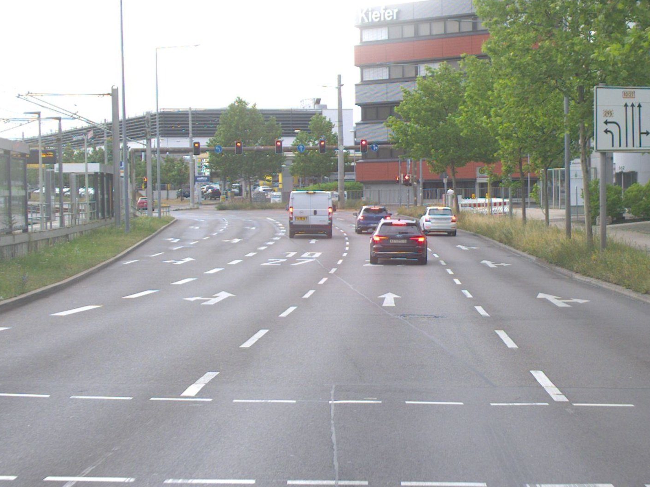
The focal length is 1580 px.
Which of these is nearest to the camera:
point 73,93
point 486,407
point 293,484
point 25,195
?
point 293,484

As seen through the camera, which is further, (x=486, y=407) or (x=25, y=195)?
(x=25, y=195)

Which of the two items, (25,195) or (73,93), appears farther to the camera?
(73,93)

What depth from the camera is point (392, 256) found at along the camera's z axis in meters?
48.3

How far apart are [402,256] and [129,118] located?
107ft

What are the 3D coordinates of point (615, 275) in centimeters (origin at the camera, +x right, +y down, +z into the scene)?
(666, 73, 3600)

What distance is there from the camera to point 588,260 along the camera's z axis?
44.4m

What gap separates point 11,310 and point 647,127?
75.0ft

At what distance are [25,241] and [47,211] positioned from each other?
6358mm

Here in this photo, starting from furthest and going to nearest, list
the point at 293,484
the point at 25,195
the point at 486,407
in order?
the point at 25,195 > the point at 486,407 > the point at 293,484

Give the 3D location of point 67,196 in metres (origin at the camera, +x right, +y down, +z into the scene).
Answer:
(-9.22, -1.67, 56.75)

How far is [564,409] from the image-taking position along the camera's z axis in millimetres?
13199

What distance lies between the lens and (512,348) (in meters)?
19.0

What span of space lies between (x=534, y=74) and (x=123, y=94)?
37578mm

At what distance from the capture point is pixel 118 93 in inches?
3079

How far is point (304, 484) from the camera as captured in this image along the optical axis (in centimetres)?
940

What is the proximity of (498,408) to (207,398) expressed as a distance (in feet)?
8.22

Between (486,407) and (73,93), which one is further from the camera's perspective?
(73,93)

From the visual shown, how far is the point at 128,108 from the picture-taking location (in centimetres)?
7804

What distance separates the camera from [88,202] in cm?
6462

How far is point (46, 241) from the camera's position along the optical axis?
48863mm

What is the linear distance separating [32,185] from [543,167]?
34135mm

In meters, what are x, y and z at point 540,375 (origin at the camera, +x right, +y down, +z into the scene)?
(2.18, 1.33, 15.90)
